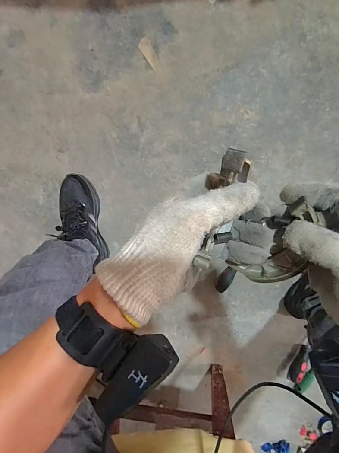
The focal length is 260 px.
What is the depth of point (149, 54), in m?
0.650
